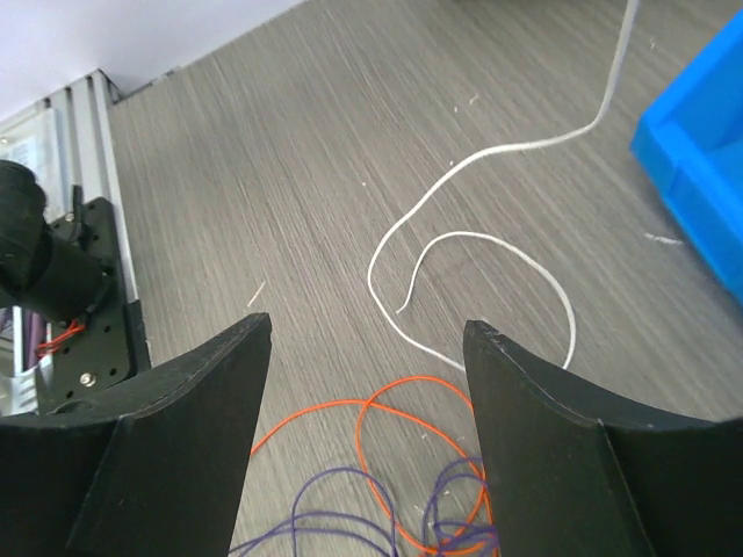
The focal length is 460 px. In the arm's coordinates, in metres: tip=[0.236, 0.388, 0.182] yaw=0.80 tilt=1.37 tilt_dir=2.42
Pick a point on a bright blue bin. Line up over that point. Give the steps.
Bright blue bin: pixel (687, 144)
Where the gripper would land: (430, 421)
Error right in the image: about 0.165 m
Error up in the image: about 0.135 m
Image right, in the arm's axes = (cos(yaw), sin(yaw)) = (cos(0.80), sin(0.80)) = (0.697, 0.717)
Image up, in the arm's axes = (-sin(yaw), cos(yaw)) = (-0.717, 0.697)
Move = error right * image right + error up * image up = 0.165 * (0.697, 0.717) + 0.135 * (-0.717, 0.697) = (0.018, 0.212) m
Target = tip + move = (0.236, 0.388) + (0.018, 0.212) = (0.254, 0.600) m
Distance to move = sqrt(0.018^2 + 0.212^2) = 0.213 m
Already lined up (within 0.02 m)? 0.213 >= 0.02, so no
